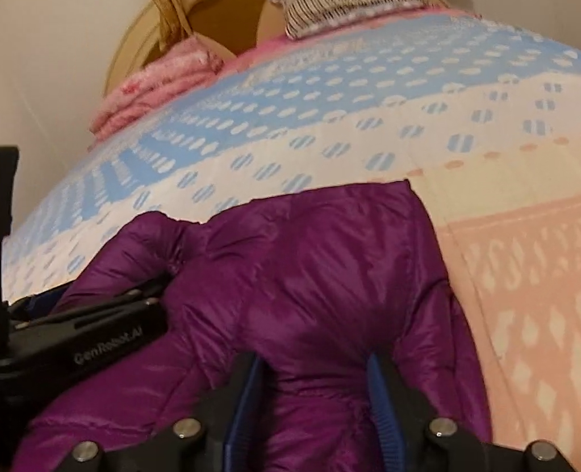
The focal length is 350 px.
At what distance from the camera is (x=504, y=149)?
0.214m

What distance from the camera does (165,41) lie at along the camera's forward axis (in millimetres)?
1421

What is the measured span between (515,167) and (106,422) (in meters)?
0.265

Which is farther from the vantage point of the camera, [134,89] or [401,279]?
[134,89]

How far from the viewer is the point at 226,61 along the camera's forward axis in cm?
146.9

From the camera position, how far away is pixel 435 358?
10.0 cm

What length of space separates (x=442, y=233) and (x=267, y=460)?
0.481 ft

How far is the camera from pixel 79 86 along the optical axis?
5.101ft

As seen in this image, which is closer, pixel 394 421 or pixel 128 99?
pixel 394 421

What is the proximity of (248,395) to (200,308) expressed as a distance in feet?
0.197

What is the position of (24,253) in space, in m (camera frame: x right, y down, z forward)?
(-0.579, 0.019, 0.591)

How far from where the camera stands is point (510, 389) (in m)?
0.098

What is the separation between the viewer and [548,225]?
14.9 centimetres

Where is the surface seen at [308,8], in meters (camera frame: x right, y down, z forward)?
(0.055, -0.898, 1.148)

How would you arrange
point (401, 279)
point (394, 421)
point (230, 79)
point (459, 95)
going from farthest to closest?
point (230, 79) > point (459, 95) > point (401, 279) > point (394, 421)

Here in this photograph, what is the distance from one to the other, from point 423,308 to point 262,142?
32.2 cm

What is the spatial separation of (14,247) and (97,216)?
0.535 metres

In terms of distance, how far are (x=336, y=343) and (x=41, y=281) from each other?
1.517 feet

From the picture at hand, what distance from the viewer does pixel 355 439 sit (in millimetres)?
89

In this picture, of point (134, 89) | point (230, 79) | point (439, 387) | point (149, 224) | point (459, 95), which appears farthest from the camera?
point (134, 89)

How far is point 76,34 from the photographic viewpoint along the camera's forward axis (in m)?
1.365

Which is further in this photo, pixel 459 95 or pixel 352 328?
pixel 459 95

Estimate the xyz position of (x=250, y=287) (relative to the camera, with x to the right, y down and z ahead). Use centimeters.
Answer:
(-1.5, 2.0, 13.2)
